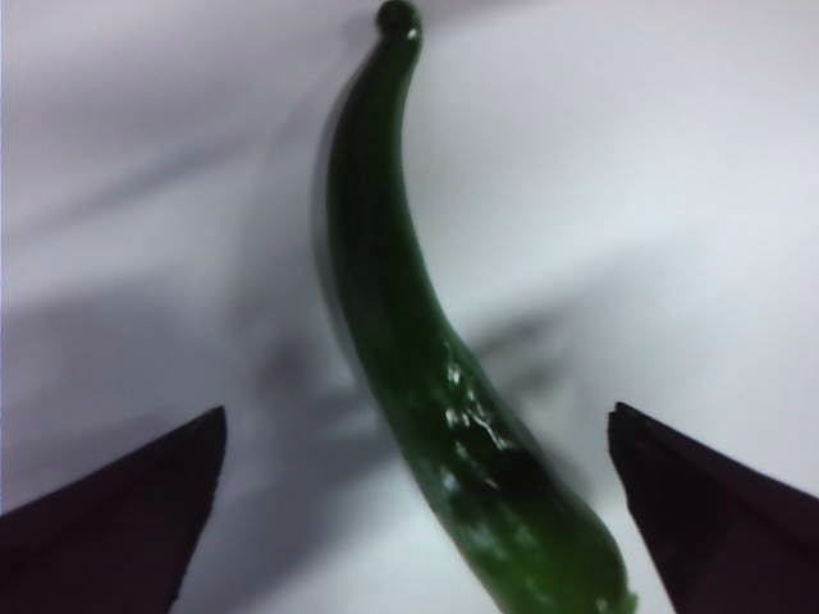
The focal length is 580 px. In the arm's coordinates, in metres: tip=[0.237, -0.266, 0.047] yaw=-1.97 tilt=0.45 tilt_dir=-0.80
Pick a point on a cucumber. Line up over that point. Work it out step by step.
Cucumber: at (416, 347)
Going straight down, the gripper lands at: (418, 425)
Offset right in the picture ≈ 0.000 m
Offset up in the picture ≈ 0.018 m
Picture right, in the arm's axes = (cos(yaw), sin(yaw)) = (cos(-1.97), sin(-1.97)) = (-0.389, -0.921)
Picture up, in the arm's axes = (-sin(yaw), cos(yaw)) = (0.921, -0.389)
Move = offset right * picture right + offset up * picture up = 0.000 * (-0.389, -0.921) + 0.018 * (0.921, -0.389) = (0.017, -0.007) m
Goal = tip + move = (0.237, -0.266) + (0.017, -0.007) = (0.254, -0.273) m
Length of the move = sqrt(0.017^2 + (-0.007)^2) = 0.018 m
Lined up to begin with (within 0.02 m)? 0.018 < 0.02, so yes
